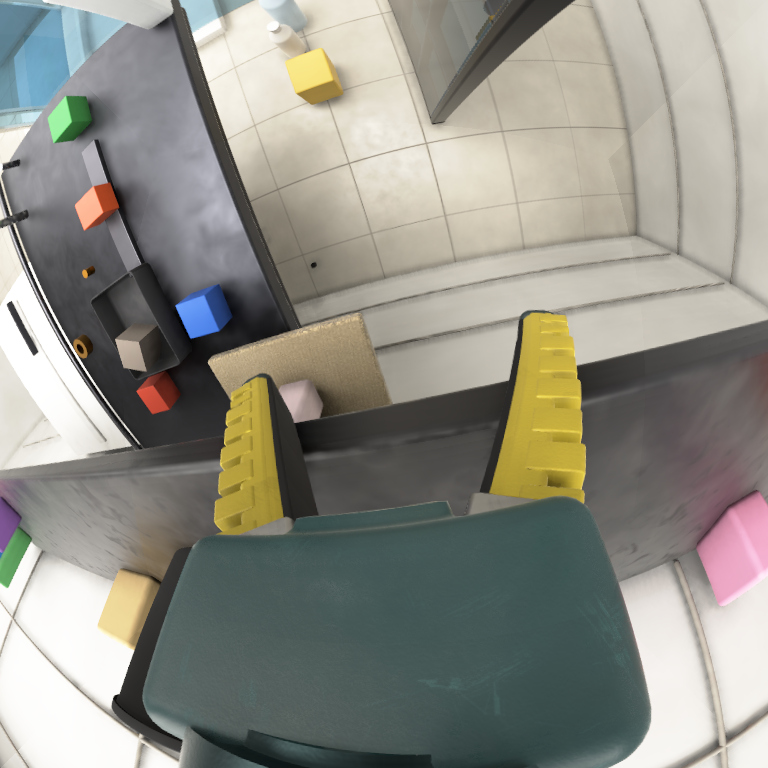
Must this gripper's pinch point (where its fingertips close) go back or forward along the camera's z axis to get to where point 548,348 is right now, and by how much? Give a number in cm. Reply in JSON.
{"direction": "back", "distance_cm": 4.5}

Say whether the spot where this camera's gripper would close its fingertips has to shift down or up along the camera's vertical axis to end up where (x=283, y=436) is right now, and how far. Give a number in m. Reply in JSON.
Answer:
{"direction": "down", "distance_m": 0.024}

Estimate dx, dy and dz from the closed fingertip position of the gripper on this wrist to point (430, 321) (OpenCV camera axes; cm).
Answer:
(12.3, -16.6, 75.9)

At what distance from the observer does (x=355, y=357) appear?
1.618ft

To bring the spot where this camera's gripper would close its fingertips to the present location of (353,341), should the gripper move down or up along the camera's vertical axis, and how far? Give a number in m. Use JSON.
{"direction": "up", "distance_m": 0.056}

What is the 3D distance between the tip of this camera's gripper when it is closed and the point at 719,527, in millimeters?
370

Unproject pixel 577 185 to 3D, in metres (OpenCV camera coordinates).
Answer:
(0.792, -0.812, 1.028)

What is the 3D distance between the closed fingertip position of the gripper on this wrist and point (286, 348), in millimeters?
383

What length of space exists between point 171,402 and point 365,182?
102.9 centimetres

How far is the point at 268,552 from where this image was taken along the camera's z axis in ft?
0.166

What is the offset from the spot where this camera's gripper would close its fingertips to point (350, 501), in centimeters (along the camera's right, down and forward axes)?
(-2.2, 6.4, 1.6)

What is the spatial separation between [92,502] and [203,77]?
58.1 centimetres

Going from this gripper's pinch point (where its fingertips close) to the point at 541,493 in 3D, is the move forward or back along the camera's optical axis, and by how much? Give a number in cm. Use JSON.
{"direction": "back", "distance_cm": 8.3}

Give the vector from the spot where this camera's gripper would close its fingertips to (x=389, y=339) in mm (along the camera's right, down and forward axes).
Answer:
(9, -113, 739)

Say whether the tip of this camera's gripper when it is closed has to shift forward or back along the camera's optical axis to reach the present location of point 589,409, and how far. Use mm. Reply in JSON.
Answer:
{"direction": "back", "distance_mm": 23}

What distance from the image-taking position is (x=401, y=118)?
0.945m

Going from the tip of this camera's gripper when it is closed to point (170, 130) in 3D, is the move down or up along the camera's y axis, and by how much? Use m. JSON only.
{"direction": "up", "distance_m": 0.356}

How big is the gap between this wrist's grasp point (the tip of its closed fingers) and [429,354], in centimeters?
63.4

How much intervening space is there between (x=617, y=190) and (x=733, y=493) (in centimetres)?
142.2

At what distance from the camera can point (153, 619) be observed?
0.160 m
